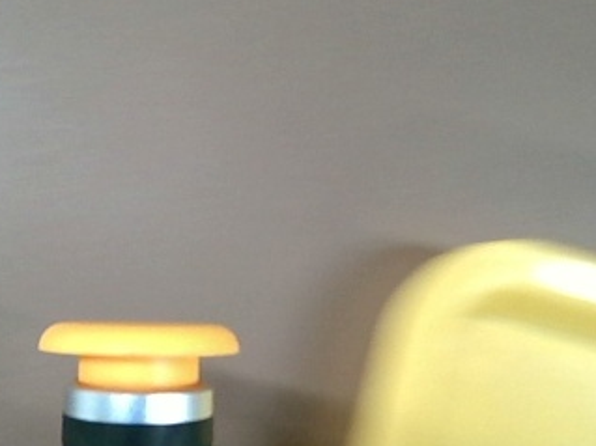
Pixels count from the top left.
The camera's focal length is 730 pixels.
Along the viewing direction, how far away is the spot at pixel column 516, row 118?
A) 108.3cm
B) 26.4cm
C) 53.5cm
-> B) 26.4cm
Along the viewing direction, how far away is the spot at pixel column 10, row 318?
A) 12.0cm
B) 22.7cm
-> B) 22.7cm
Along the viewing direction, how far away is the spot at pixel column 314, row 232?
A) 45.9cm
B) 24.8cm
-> B) 24.8cm
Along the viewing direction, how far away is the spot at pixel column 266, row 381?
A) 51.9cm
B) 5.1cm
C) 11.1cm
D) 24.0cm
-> D) 24.0cm
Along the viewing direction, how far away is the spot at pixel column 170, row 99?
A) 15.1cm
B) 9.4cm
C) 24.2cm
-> C) 24.2cm
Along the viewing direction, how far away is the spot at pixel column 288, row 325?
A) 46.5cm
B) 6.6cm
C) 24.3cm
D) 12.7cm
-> C) 24.3cm
